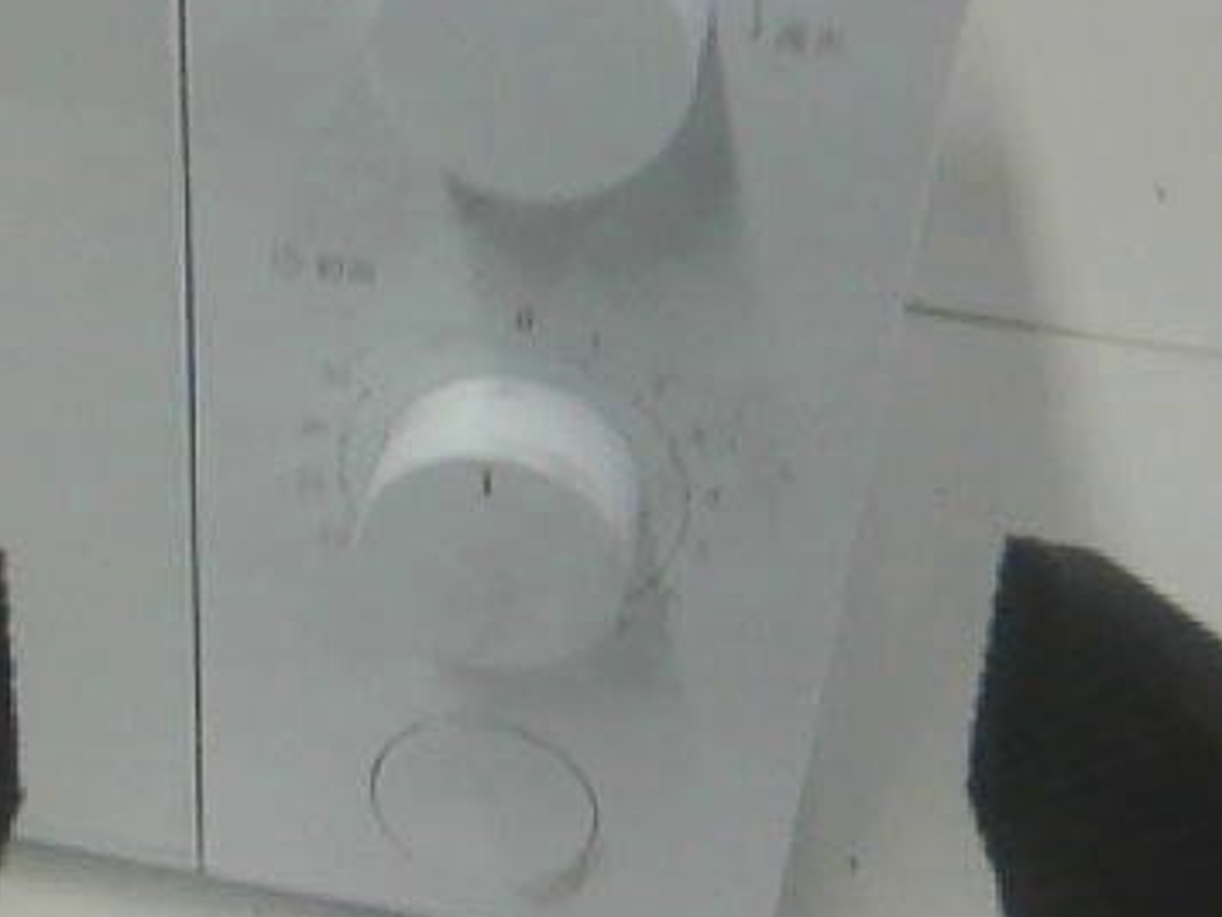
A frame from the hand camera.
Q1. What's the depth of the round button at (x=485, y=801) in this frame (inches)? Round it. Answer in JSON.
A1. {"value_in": 11}

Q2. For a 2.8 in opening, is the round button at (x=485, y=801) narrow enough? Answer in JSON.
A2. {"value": true}

